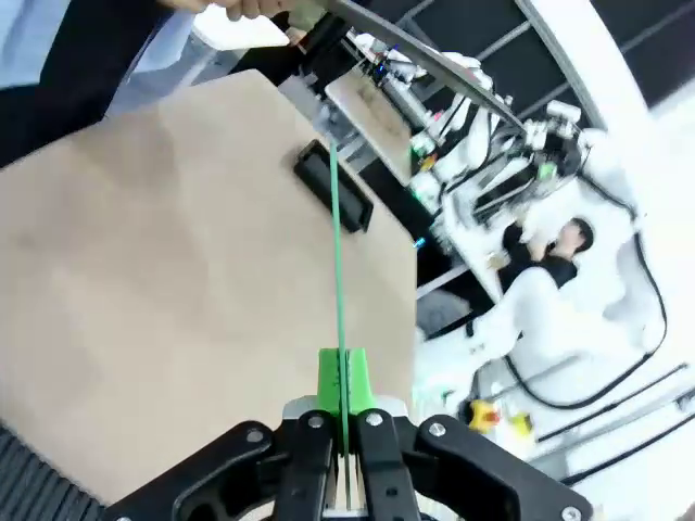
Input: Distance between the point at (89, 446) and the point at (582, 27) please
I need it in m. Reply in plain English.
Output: 4.082 metres
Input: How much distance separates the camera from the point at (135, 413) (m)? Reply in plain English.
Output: About 0.261 metres.
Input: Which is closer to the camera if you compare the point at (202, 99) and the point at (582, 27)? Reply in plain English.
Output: I'd say the point at (202, 99).
